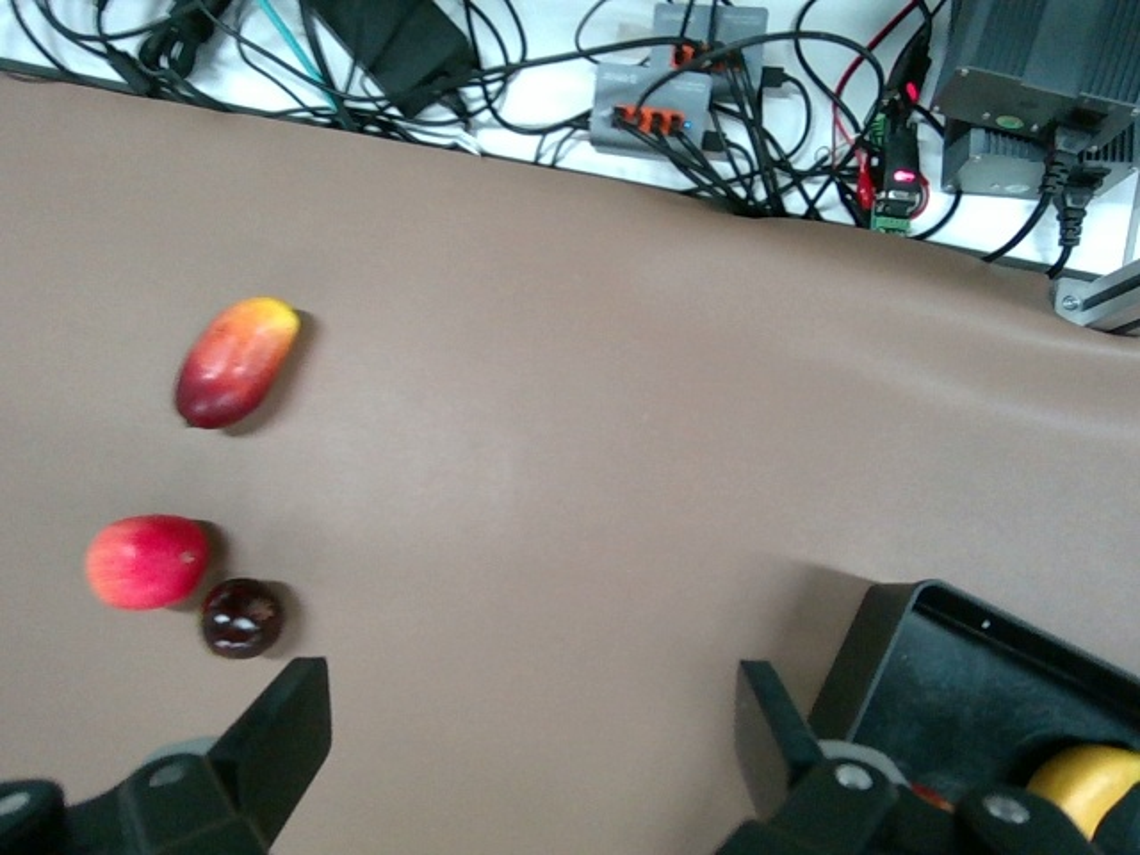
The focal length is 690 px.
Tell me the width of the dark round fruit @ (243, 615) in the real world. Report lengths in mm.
56mm.
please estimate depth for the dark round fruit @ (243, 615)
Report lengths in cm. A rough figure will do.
51cm.
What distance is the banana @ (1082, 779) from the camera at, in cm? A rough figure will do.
46cm.
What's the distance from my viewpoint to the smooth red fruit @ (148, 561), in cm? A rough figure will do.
51cm.
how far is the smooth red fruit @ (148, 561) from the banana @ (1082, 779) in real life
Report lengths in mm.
675mm.
